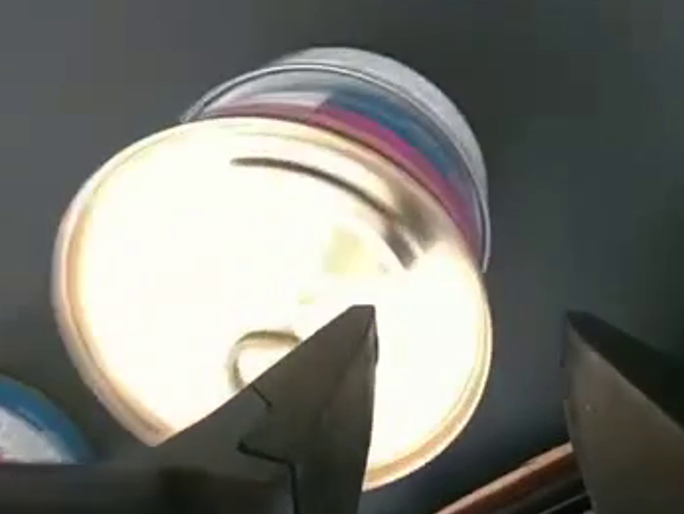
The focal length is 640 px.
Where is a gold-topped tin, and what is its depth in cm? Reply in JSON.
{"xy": [271, 307], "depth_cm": 11.9}
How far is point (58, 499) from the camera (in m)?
0.034
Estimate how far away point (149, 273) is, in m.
0.120
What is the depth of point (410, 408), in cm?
12.6
